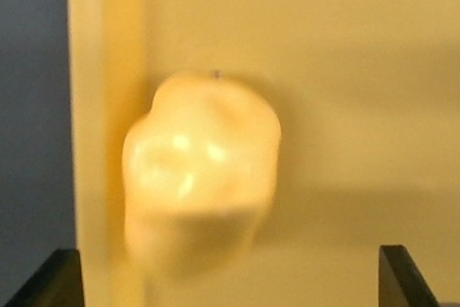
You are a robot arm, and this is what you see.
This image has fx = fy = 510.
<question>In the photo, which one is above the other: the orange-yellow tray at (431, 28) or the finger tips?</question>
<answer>the orange-yellow tray at (431, 28)</answer>
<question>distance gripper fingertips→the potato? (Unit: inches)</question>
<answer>1.9</answer>
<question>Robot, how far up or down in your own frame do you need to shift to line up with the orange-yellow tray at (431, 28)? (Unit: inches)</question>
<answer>up by 3.3</answer>
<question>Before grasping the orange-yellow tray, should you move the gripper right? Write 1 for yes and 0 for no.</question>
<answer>1</answer>
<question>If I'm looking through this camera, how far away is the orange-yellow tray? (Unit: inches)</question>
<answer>9.1</answer>
